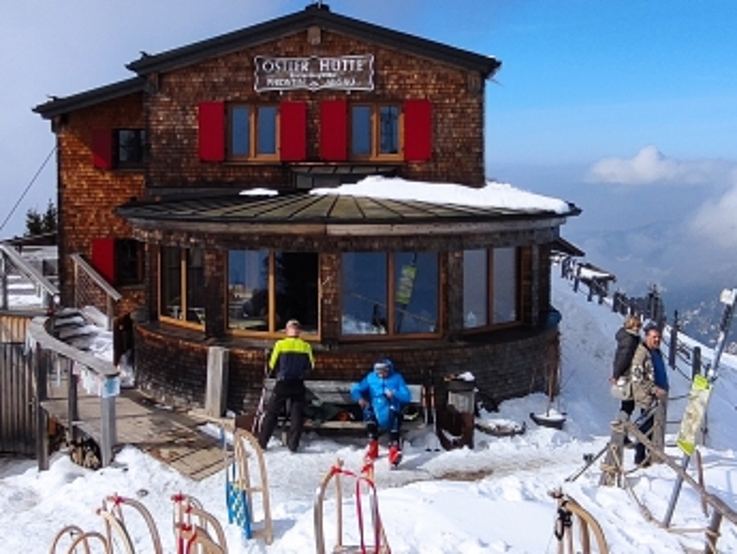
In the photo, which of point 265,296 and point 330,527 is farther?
point 265,296

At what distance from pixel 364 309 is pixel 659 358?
470cm

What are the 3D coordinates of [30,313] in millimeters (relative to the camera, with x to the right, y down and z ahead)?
(-7028, 735, 16552)

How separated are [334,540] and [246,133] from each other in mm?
10998

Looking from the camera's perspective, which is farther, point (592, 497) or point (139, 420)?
point (139, 420)

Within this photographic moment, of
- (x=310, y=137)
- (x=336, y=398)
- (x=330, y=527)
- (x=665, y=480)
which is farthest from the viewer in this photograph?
(x=310, y=137)

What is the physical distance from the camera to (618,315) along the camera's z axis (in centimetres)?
2835

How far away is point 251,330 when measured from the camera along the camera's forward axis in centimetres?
1483

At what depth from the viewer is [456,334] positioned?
1490 centimetres

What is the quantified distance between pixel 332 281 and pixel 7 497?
19.9ft

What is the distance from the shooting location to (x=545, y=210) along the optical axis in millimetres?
15880

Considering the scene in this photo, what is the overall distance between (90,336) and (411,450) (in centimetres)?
803

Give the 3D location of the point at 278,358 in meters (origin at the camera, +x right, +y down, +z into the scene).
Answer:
(-1.36, 1.13, 11.97)

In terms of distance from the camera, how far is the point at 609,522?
9728 mm

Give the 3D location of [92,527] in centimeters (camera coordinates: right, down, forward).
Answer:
(-345, 305, 1023)

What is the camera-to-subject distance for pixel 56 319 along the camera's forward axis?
16144 mm

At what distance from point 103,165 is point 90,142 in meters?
0.68

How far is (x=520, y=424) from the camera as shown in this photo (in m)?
14.1

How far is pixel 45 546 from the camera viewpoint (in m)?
9.55

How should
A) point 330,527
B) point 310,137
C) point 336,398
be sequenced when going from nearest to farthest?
point 330,527
point 336,398
point 310,137

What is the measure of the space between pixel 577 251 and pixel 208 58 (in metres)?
14.5

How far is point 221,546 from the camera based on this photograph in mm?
6209
